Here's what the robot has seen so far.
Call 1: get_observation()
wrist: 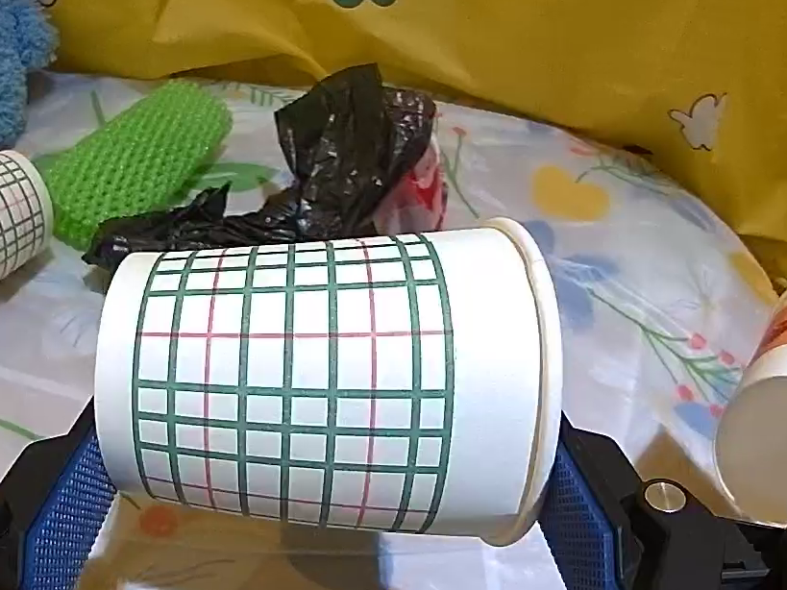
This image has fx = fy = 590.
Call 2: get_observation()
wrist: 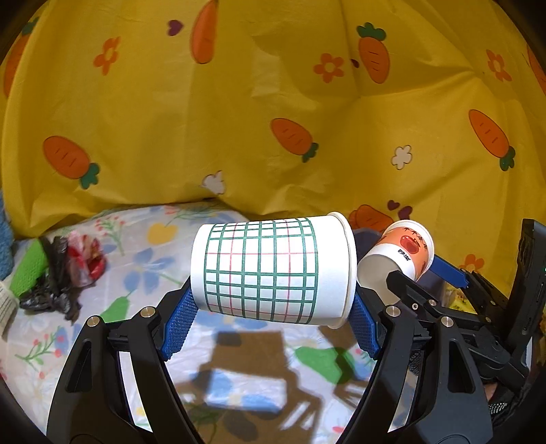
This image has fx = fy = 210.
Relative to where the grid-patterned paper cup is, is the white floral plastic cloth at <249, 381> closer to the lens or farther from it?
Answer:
farther
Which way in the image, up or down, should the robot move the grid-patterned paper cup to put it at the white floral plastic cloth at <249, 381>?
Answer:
down
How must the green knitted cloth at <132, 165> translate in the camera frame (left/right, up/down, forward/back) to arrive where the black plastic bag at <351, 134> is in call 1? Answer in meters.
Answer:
right 0.107; up 0.008; back 0.033
